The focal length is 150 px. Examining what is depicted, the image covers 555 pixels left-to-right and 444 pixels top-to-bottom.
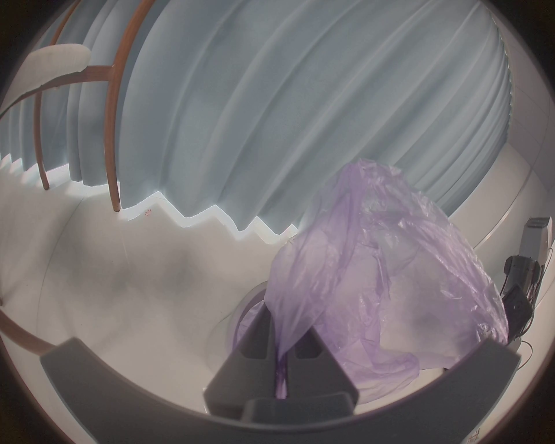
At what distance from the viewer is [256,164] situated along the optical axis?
42.3cm

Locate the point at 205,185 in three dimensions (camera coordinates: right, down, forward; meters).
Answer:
(-0.213, -0.110, 0.410)

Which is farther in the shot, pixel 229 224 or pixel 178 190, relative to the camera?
pixel 229 224

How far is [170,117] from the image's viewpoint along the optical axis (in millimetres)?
266

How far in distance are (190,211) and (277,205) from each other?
0.320 m

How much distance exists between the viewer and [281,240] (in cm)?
70.4

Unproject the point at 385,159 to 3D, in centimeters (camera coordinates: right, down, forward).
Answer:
(42.6, -25.0, 48.2)

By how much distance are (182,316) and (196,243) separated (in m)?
0.225

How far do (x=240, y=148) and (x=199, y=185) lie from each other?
160mm

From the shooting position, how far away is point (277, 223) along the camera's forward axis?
2.059ft

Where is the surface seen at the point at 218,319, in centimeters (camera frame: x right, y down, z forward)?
(-15.8, 25.8, 33.6)

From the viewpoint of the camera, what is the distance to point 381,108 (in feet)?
1.039

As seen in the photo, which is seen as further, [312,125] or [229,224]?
[229,224]

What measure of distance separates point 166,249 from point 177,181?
0.202 metres

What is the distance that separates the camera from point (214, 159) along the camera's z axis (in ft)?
1.158

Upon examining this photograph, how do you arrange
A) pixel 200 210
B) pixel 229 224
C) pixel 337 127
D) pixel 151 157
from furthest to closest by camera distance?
1. pixel 229 224
2. pixel 200 210
3. pixel 337 127
4. pixel 151 157

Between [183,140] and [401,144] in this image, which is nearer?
[183,140]

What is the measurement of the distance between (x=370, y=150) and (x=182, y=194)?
682mm

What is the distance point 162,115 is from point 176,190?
0.744 feet

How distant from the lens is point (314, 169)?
477mm

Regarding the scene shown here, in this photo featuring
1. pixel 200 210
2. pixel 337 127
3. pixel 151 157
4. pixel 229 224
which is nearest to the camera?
pixel 151 157

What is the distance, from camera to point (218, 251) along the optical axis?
47.7 cm

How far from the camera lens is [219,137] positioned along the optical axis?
12.12 inches
